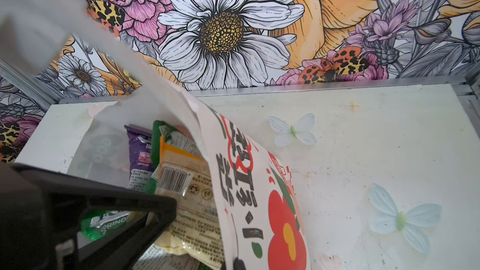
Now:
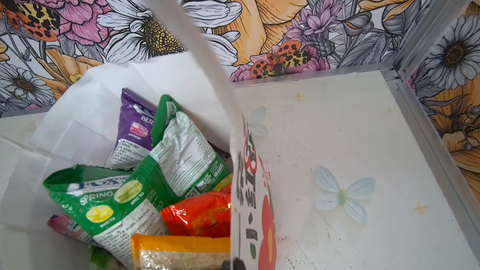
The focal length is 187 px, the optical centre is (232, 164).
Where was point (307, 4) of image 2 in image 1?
[377, 8]
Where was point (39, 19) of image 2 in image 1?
[106, 16]
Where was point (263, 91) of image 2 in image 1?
[312, 97]
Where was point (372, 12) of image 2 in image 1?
[452, 19]
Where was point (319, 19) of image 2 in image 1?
[387, 25]
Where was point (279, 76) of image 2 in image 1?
[329, 83]
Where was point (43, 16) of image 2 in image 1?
[110, 13]
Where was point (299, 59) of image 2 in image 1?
[356, 66]
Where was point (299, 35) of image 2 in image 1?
[361, 41]
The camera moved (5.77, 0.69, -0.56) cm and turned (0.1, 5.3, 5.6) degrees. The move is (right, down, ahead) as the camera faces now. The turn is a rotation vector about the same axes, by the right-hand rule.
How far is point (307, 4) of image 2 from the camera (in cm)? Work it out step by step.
Same point in image 1: (377, 8)
Lens distortion: small, but non-square pixels can throw off triangulation
Depth ≈ 37.4 cm
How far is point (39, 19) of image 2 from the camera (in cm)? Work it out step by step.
Same point in image 1: (106, 16)
Lens distortion: small, but non-square pixels can throw off triangulation
Depth ≈ 38.5 cm
